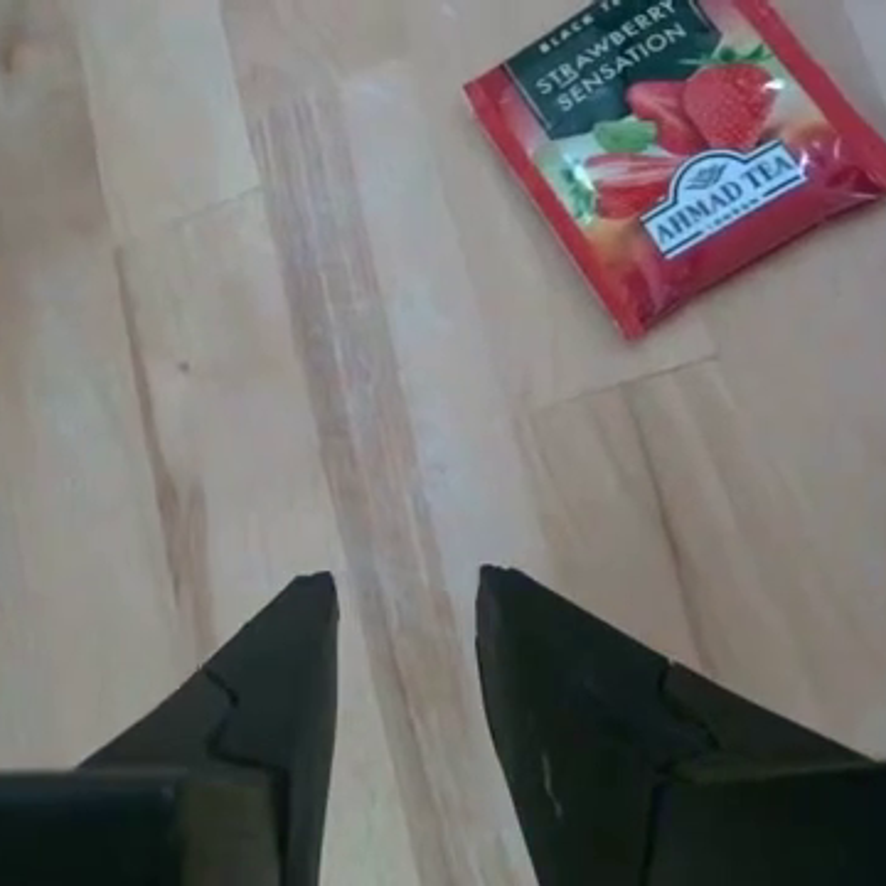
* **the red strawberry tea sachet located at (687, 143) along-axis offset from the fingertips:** 9cm
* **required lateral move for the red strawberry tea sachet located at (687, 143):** right
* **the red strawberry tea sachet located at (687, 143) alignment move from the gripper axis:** right by 7cm, up by 6cm
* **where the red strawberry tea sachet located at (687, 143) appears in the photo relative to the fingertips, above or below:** above
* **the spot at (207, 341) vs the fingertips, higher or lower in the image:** higher
